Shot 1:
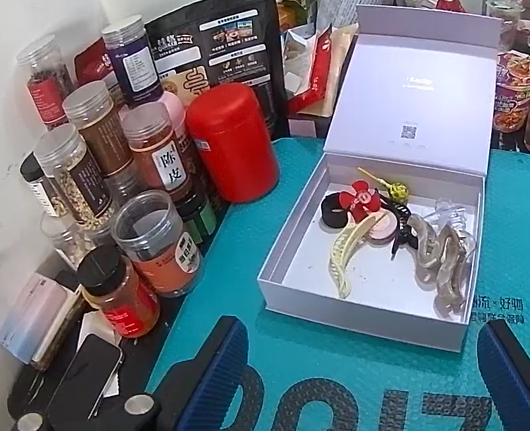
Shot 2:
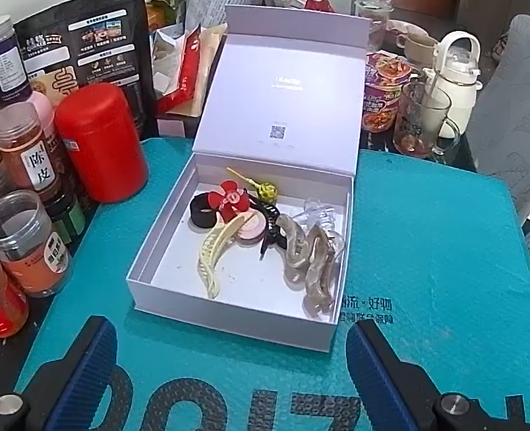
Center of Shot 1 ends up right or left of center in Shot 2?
left

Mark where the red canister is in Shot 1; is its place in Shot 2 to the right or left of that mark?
left

